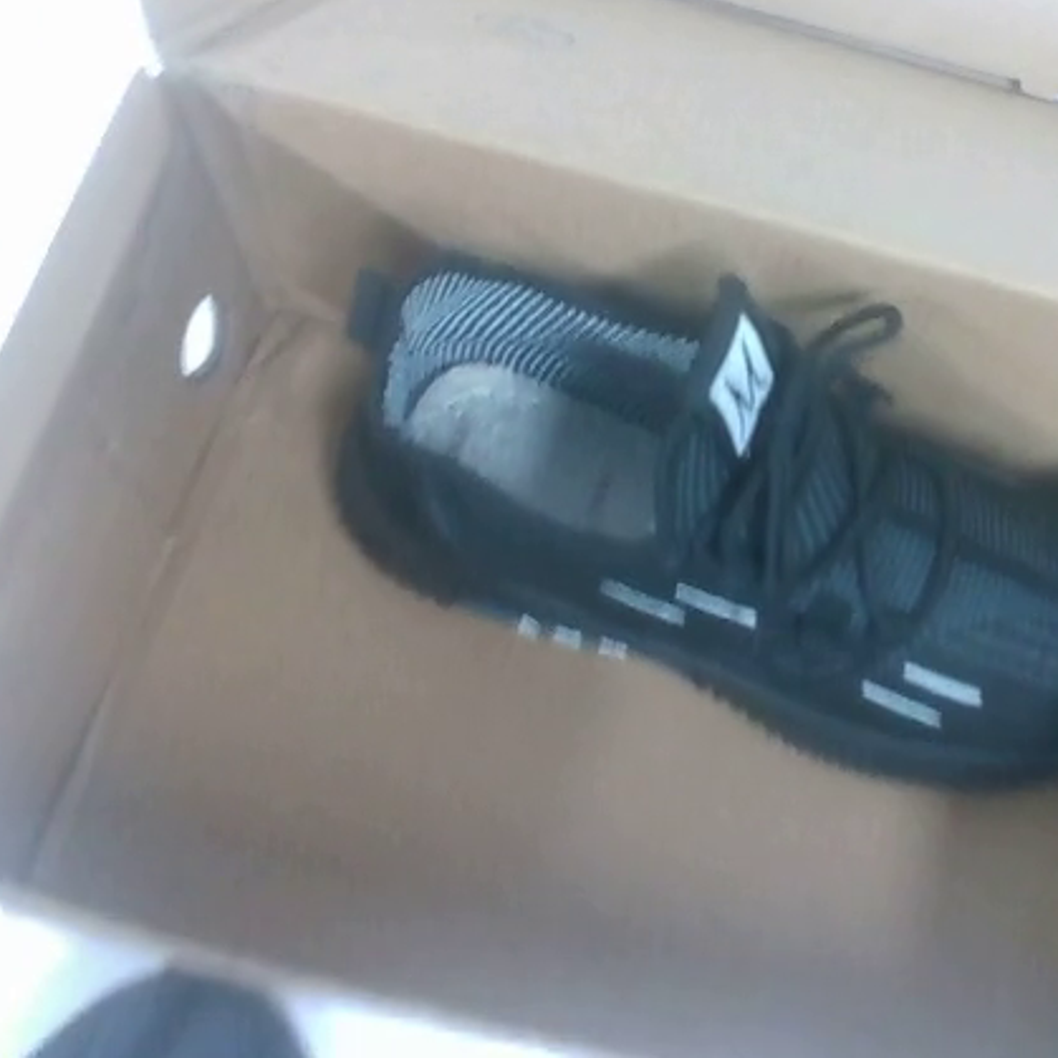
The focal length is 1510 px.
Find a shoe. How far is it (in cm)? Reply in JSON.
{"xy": [614, 475], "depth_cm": 44.8}
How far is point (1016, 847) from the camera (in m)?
0.435
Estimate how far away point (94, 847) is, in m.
0.415
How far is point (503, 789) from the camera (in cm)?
43.0
